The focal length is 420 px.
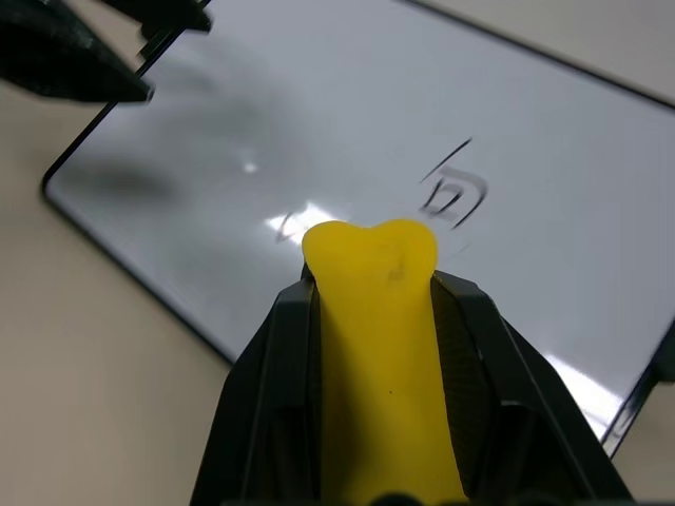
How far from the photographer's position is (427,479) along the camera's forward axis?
0.260 ft

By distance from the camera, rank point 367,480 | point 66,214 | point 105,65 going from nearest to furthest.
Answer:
1. point 367,480
2. point 105,65
3. point 66,214

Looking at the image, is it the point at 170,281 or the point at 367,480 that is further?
the point at 170,281

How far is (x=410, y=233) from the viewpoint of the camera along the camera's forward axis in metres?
0.102

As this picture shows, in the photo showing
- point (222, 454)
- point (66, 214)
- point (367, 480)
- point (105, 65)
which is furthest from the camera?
point (66, 214)

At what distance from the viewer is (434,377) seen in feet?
0.285

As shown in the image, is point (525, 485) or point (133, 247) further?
point (133, 247)

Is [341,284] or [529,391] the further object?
[341,284]

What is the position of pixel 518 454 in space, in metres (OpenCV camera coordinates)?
(0.029, 0.031, 0.063)

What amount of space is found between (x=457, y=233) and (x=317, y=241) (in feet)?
0.269

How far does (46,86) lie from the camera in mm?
147

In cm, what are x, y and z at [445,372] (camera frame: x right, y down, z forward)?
(2.3, 2.4, 8.5)

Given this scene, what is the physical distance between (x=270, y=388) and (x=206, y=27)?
16.4 cm

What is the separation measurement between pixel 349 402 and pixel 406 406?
1.2 cm

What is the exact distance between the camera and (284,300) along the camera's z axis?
0.083 metres

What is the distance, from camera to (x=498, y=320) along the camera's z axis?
73 millimetres

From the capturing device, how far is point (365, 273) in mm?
97

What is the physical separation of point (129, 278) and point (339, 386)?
5.66 inches

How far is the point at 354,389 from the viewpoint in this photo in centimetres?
8.6

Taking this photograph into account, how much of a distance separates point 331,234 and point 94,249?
0.504 ft

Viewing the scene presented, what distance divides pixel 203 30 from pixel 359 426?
0.549 feet

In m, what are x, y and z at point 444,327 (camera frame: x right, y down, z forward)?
(0.023, 0.015, 0.086)

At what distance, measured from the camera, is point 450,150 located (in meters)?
0.177
